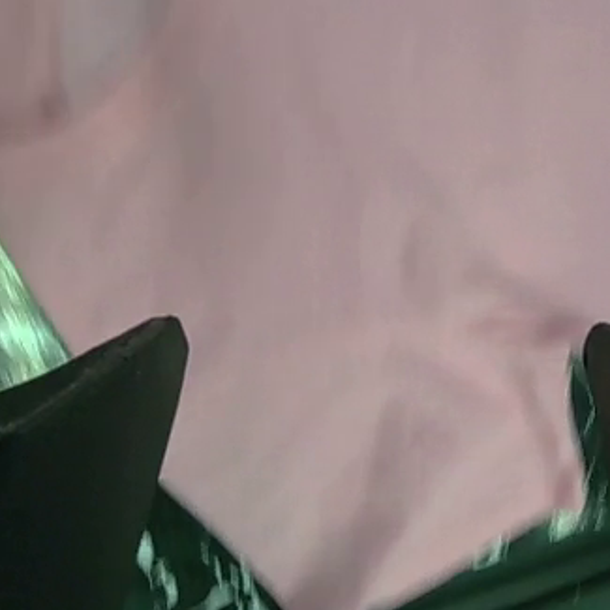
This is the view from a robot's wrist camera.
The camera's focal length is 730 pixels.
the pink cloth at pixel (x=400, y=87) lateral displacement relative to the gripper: 0.4 centimeters right.
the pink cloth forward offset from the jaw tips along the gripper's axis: 18.0 centimeters.
